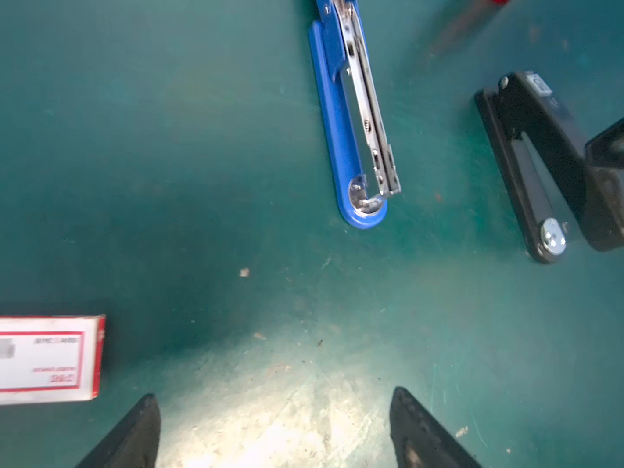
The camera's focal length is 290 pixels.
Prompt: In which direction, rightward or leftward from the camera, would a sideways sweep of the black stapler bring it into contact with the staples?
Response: leftward

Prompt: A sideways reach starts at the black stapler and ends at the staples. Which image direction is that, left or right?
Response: left

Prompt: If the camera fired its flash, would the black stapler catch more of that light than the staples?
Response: no

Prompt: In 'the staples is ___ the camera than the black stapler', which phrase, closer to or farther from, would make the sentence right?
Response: closer to

